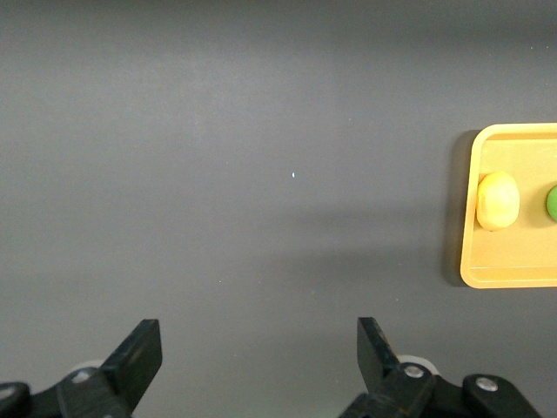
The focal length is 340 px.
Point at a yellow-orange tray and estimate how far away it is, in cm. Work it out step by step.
Pixel: (515, 256)
Edges: (508, 124), (508, 286)
Apparent size = 286 − 124 = 162 px
Real size ≈ 26.5 cm
Distance from the camera = focal length × real size / apparent size = 340 × 26.5 / 162 = 55.6 cm
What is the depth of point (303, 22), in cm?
48.9
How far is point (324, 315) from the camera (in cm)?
59.0
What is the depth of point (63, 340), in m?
0.599
